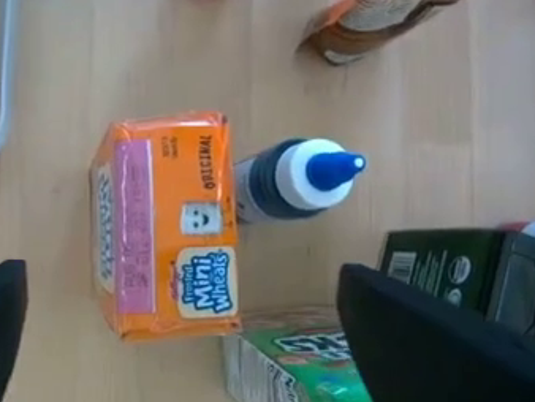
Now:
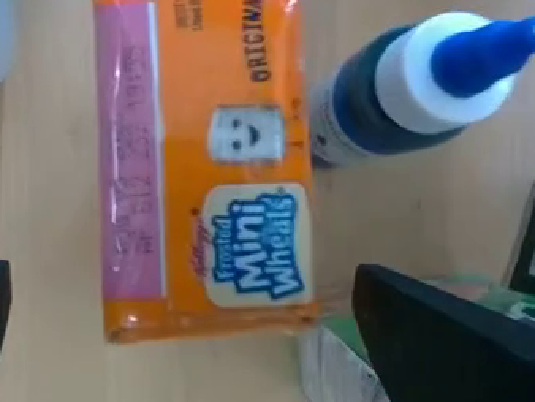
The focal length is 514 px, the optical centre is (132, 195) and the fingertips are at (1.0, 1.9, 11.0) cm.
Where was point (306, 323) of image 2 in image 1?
[233, 327]
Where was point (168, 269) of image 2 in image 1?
[156, 295]
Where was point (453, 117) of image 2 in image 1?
[320, 202]
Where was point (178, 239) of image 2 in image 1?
[162, 278]
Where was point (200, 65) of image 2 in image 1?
[176, 178]
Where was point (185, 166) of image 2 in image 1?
[167, 236]
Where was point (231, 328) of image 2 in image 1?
[190, 331]
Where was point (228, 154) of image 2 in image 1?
[191, 229]
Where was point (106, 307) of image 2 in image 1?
[119, 317]
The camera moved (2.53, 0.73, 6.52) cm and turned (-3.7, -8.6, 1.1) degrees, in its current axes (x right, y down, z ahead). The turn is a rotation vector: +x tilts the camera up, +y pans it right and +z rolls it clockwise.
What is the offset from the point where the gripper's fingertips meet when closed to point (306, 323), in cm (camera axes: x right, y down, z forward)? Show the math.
Same point in image 1: (233, 327)
Lens distortion: small
Without the rotation = (233, 327) rotated by (3.7, 8.6, -1.1) degrees = (316, 294)
Shift in y = 294 - 323 = -29 px
Pixels from centre = 294 - 195 = 99 px
Depth = (focal length · move down - pixels from centre · move ahead) / shift = (514 · 0.73 - 99 · 6.52) / (-29) = (375.22 - 645.48) / (-29) = -270.26 / (-29) = 9.3 cm
Right of the camera = (x - centre x) · depth / focal length = (306 - 132) · 9.3 / 514 = 3.1 cm
Down from the camera = (y - centre y) · depth / focal length = (323 - 195) · 9.3 / 514 = 2.3 cm
Offset = (right, down, depth) - fingertips = (3.1, 2.3, 9.3) - (1.0, 1.9, 11.0) = (2.1, 0.4, -1.7) cm
Is that point where the fingertips would close? maybe
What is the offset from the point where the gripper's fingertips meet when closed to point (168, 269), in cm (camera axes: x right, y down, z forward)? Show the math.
Same point in image 1: (156, 295)
Lens distortion: small
Without the rotation = (156, 295) rotated by (3.7, 8.6, -1.1) degrees = (235, 261)
Shift in x = 235 - 168 = 67 px
Pixels from centre = 235 - 132 = 103 px
Depth = (focal length · move right - pixels from centre · move ahead) / shift = (514 · 2.53 - 103 · 6.52) / 67 = (1300.42 - 671.56) / 67 = 628.86 / 67 = 9.4 cm
Right of the camera = (x - centre x) · depth / focal length = (168 - 132) · 9.4 / 514 = 0.7 cm
Down from the camera = (y - centre y) · depth / focal length = (269 - 195) · 9.4 / 514 = 1.4 cm
Offset = (right, down, depth) - fingertips = (0.7, 1.4, 9.4) - (1.0, 1.9, 11.0) = (-0.3, -0.5, -1.6) cm
Is that point where the fingertips would close? maybe
